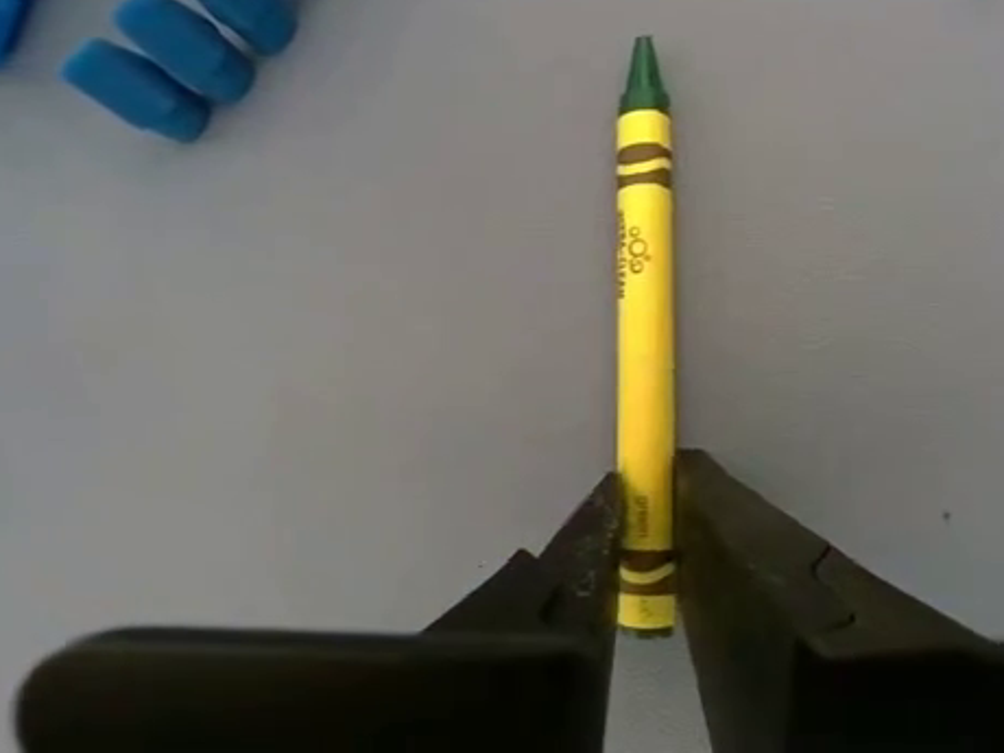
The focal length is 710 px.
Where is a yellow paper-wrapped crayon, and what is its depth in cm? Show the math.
Position in the image: (642, 295)
Endpoints: (647, 38), (647, 636)
Apparent span = 636 - 38 = 598 px
Actual span ≈ 9.3 cm
Distance = focal length × actual span / apparent span = 710 × 9.3 / 598 = 11.0 cm
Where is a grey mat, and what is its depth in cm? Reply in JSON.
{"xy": [991, 361], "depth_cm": 10.3}
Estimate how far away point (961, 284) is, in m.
0.105
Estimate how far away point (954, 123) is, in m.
0.106
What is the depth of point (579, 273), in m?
0.116
